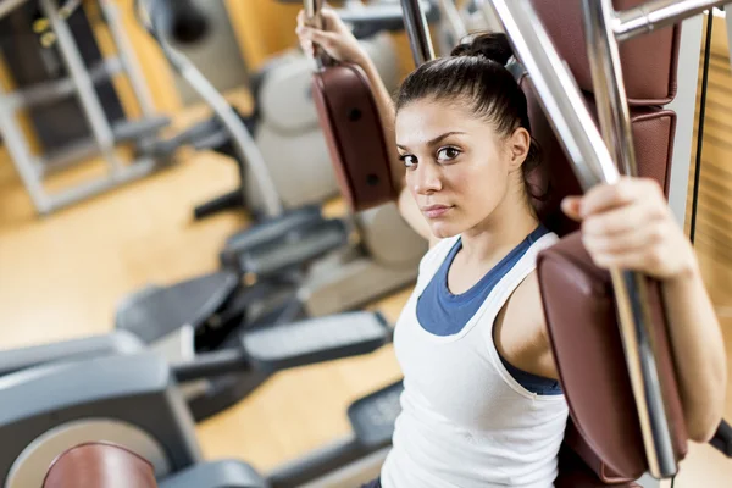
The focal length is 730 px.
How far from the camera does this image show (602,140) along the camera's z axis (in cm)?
60

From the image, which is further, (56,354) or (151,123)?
(151,123)

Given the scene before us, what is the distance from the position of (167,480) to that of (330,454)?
1.72 feet

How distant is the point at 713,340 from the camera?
61 centimetres

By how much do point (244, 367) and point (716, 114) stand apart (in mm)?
1160

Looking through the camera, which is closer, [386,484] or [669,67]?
[669,67]

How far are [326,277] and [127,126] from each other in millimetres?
2266

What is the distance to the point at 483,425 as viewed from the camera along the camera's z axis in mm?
974

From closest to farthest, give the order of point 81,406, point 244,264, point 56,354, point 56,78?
point 81,406 → point 56,354 → point 244,264 → point 56,78

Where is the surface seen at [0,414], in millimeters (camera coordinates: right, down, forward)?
(-699, 325, 1387)

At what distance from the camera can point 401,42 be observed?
409cm

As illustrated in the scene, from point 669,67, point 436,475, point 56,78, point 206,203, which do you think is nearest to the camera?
point 669,67

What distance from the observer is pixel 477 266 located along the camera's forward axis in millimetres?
993

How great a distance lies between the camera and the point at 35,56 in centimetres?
469

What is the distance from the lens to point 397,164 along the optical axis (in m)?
1.25

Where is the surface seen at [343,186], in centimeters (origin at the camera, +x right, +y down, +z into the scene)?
(-4, -10, 124)

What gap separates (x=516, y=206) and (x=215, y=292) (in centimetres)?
203

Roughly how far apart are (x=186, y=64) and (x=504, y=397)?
249 centimetres

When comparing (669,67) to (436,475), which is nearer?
(669,67)

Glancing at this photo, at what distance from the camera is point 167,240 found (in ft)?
12.4

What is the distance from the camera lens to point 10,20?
466 cm

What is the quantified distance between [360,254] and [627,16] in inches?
89.3

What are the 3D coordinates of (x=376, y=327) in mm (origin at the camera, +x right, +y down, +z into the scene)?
(24, 194, 1684)
